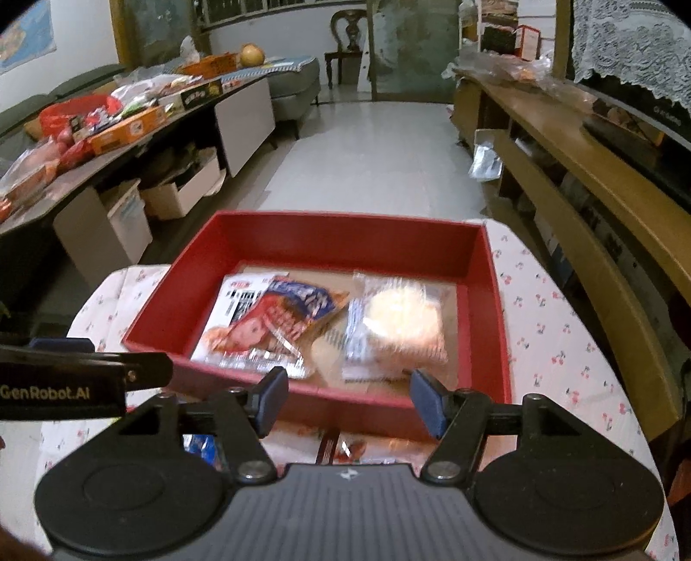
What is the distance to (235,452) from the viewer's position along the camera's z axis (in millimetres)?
61

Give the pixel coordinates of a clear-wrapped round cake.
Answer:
(402, 320)

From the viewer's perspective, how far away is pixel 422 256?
0.319 meters

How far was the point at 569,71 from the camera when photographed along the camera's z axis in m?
0.498

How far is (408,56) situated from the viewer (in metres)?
1.941

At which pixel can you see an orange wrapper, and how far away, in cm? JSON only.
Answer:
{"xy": [354, 448], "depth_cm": 21.8}

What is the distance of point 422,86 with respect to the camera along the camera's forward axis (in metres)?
2.088

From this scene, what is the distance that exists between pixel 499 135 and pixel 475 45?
1.066 metres

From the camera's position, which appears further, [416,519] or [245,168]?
[245,168]

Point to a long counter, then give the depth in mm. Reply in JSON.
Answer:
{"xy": [194, 110], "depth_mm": 687}

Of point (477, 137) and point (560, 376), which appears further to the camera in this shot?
point (477, 137)

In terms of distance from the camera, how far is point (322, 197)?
1.056 metres

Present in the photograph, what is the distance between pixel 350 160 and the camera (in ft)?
4.162

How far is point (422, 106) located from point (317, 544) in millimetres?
2458

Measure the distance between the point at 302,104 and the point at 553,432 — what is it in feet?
5.737

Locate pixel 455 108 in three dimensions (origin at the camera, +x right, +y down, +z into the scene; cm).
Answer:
(49.6, -89.2, 123.3)

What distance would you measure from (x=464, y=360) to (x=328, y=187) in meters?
0.974

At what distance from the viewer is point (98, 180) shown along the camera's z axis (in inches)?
16.59

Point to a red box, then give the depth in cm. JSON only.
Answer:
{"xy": [336, 232], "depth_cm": 32.1}

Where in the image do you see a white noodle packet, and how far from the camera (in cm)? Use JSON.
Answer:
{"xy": [235, 302], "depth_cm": 30.1}

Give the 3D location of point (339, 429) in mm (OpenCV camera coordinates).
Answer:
(-6, 96, 227)

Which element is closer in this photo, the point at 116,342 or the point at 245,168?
the point at 116,342
